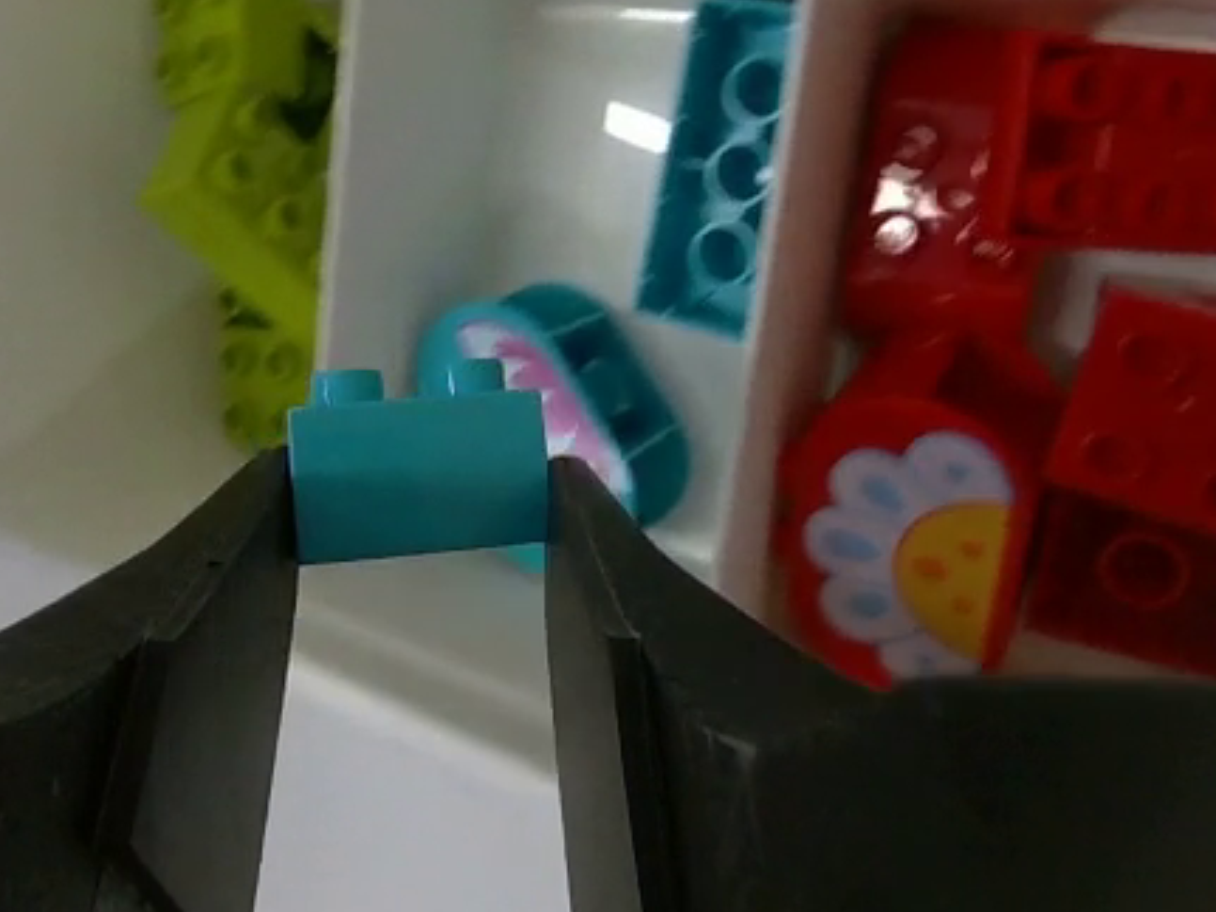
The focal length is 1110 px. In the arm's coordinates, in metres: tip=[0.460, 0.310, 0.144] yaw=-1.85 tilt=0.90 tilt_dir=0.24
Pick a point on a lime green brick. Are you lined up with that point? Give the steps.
Lime green brick: pixel (229, 9)
Where the gripper would land if lowered vertically: (421, 481)
Gap right in the image ≈ -0.103 m
Gap up in the image ≈ 0.082 m
Image right, in the arm's axes = (cos(yaw), sin(yaw)) = (cos(-1.85), sin(-1.85)) = (-0.276, -0.961)
Image up, in the arm's axes = (-sin(yaw), cos(yaw)) = (0.961, -0.276)
Move = gap right × image right + gap up × image up = -0.103 × (-0.276, -0.961) + 0.082 × (0.961, -0.276) = (0.107, 0.076) m
Goal = tip + move = (0.460, 0.310) + (0.107, 0.076) = (0.567, 0.386) m
Distance to move = √(0.107² + 0.076²) = 0.131 m
Lined up (within 0.02 m)? 0.131 ≥ 0.02, so no
